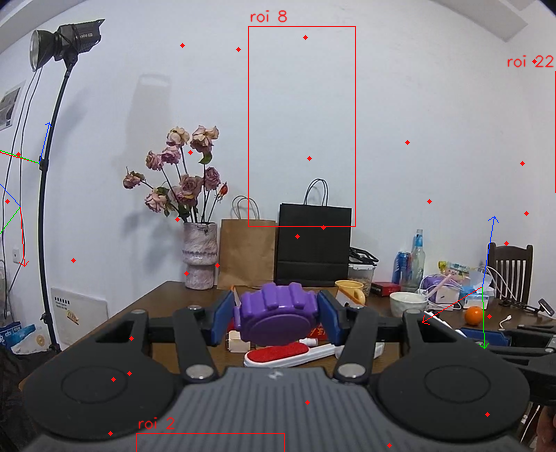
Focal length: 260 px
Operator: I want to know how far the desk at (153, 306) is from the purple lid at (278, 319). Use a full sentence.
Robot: The actual distance between the desk at (153, 306) and the purple lid at (278, 319) is close to 26.5 inches.
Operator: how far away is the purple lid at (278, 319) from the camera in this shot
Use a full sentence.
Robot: The camera is separated from the purple lid at (278, 319) by 5.0 inches.
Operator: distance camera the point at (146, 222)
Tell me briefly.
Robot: The depth at the point at (146, 222) is 39.0 inches.
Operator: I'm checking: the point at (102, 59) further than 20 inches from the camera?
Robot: yep
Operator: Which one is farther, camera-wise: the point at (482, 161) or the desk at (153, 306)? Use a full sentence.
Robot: Between the point at (482, 161) and the desk at (153, 306), the object deeper in the scene is the point at (482, 161).
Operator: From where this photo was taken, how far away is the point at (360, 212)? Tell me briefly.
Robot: The depth of the point at (360, 212) is 39.5 inches.
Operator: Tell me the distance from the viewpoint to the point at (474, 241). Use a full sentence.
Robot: The distance from the camera to the point at (474, 241) is 40.0 inches.
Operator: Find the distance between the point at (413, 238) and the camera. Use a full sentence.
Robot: The point at (413, 238) has a depth from the camera of 39.9 inches.
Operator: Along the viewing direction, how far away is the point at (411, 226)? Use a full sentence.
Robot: From where the picture was taken, the point at (411, 226) is about 39.7 inches away.
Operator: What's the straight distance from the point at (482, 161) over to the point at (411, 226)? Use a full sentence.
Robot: The estimated distance from the point at (411, 226) to the point at (482, 161) is 23.4 inches.
